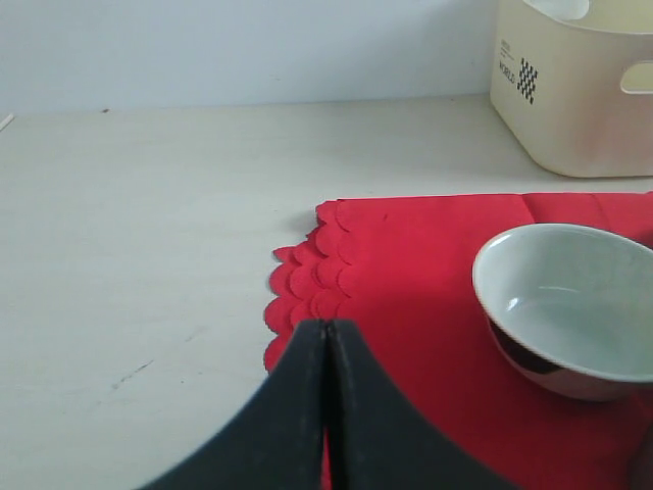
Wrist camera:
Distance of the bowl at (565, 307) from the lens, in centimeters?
32.8 centimeters

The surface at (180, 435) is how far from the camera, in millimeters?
282 millimeters

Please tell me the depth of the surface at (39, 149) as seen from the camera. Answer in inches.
22.9 inches

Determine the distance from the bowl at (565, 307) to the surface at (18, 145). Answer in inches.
23.3 inches

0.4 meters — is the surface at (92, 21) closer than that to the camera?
no

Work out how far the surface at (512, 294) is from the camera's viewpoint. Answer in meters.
0.331 meters

